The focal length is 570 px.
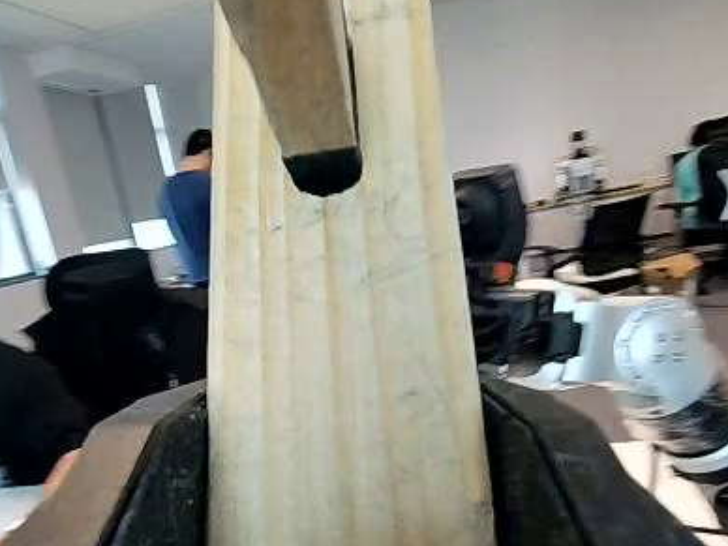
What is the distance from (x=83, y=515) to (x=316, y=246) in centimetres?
4.9

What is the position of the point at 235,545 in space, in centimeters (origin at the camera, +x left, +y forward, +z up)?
(1.8, 7.3, -3.7)

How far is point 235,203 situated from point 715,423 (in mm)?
395

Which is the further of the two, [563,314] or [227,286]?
[563,314]

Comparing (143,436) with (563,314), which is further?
(563,314)

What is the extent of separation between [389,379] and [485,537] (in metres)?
0.024

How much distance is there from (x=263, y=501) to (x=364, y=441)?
0.017 metres

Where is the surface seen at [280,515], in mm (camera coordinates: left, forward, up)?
(11, 74, -33)

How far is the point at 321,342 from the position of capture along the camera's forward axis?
0.272 ft

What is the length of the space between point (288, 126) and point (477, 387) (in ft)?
0.144

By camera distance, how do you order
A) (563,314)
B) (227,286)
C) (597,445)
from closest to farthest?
(597,445) < (227,286) < (563,314)

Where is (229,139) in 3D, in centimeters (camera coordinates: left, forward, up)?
(2.2, 9.7, 2.2)

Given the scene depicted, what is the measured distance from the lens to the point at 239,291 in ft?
0.286

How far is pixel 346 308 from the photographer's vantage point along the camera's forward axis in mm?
84

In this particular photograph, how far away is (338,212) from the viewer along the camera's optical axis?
8.9 cm

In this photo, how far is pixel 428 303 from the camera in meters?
0.084

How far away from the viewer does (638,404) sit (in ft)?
1.223

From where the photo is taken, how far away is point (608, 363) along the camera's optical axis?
36.0 centimetres

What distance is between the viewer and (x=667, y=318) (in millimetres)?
362

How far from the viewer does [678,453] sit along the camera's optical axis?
39.2 centimetres

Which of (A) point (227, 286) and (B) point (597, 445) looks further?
(A) point (227, 286)

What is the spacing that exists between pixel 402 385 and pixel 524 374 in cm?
29.2

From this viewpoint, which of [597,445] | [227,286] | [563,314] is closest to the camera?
[597,445]
